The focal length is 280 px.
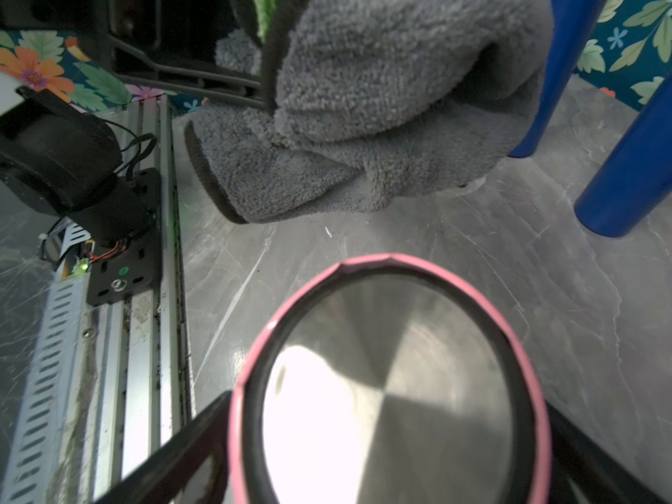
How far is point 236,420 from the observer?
0.074 m

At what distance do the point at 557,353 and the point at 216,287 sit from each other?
362mm

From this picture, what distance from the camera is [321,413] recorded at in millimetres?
69

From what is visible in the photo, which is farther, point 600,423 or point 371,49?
point 600,423

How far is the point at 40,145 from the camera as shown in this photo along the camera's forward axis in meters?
0.292

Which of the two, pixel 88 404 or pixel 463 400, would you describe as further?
pixel 88 404

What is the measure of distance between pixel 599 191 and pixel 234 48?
366 millimetres

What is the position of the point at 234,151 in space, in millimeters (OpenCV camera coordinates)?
(-43, -41, 127)

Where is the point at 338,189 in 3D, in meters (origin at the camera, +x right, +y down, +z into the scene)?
(0.002, -0.028, 0.136)

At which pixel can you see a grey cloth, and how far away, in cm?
(391, 109), 8.3 cm

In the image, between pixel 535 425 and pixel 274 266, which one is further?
pixel 274 266

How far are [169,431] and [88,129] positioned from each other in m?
0.286

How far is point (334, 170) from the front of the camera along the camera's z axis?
12.5 cm

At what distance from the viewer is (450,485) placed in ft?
0.195

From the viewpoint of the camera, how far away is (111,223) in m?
0.366

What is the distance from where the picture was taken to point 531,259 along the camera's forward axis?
0.975ft

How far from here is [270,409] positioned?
72 millimetres

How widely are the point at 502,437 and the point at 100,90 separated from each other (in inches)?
30.52
